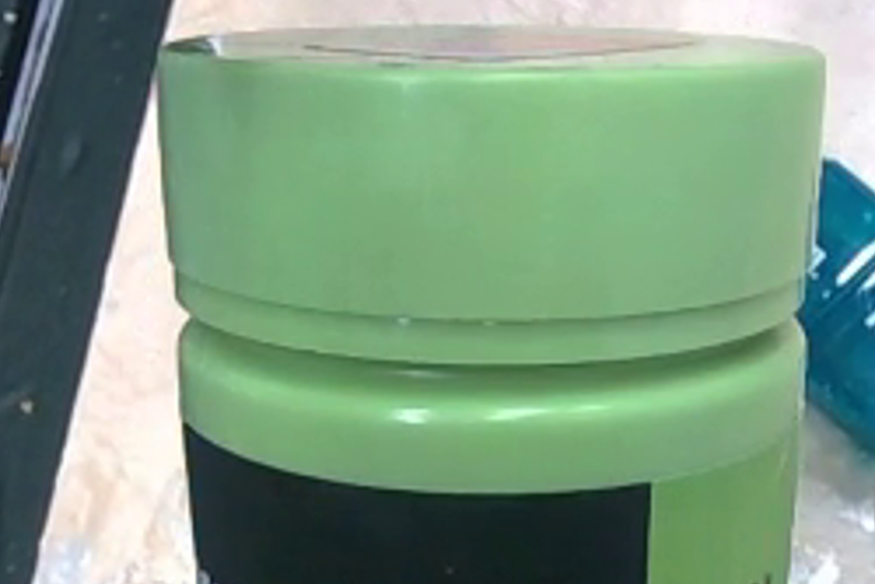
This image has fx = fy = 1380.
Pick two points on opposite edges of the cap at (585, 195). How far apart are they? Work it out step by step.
Physical size ≈ 4.5 cm
Endpoints: (166, 195), (813, 195)
Apparent size = 813 - 166 = 647 px
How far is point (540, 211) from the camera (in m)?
0.084
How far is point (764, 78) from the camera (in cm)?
8.8
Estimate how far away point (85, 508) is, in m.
0.315
